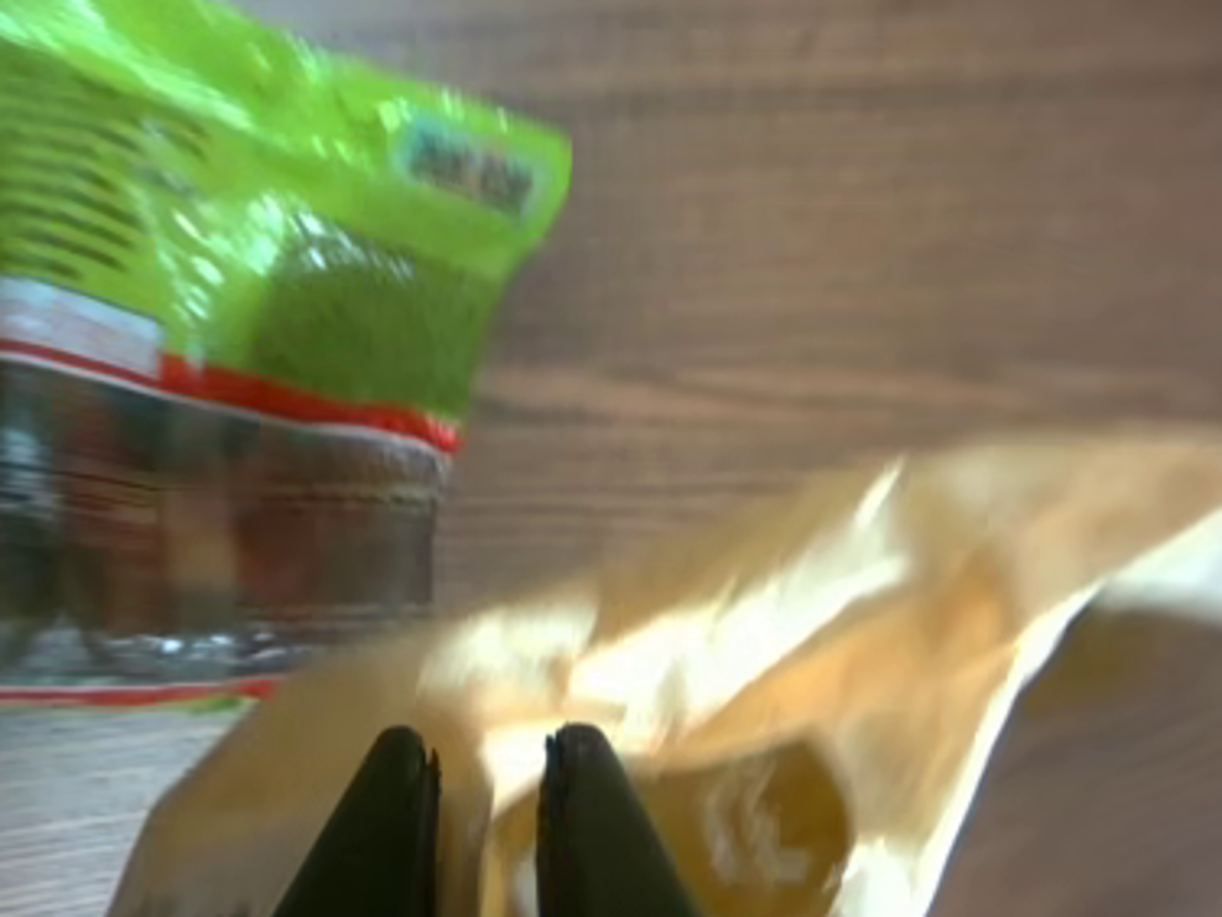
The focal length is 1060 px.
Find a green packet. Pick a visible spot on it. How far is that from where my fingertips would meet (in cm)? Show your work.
Where the fingertips would meet: pixel (460, 784), depth ≈ 9.5 cm
Green packet: pixel (248, 216), depth ≈ 23.1 cm
Forward = object depth - fingertip depth = 23.1 - 9.5 = 13.6 cm
Right of the fingertips ≈ -4.8 cm
Down from the fingertips ≈ -7.6 cm
Straight-line distance = sqrt(forward^2 + right^2 + down^2) = sqrt(13.6^2 + (-4.8)^2 + (-7.6)^2) = 16.3 cm
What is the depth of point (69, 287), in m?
0.21
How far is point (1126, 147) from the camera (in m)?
0.38
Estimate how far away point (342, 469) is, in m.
0.26
